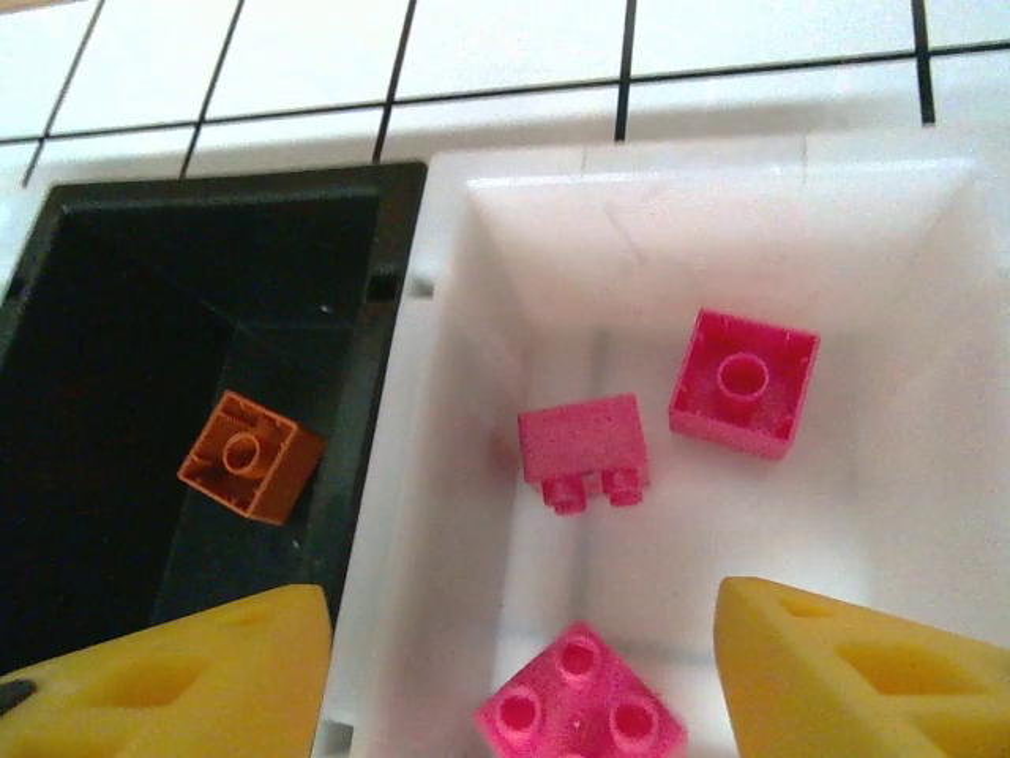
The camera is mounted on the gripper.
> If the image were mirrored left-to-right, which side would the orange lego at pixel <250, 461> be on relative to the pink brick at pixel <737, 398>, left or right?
Right.
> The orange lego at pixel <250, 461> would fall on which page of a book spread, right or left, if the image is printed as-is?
Left.
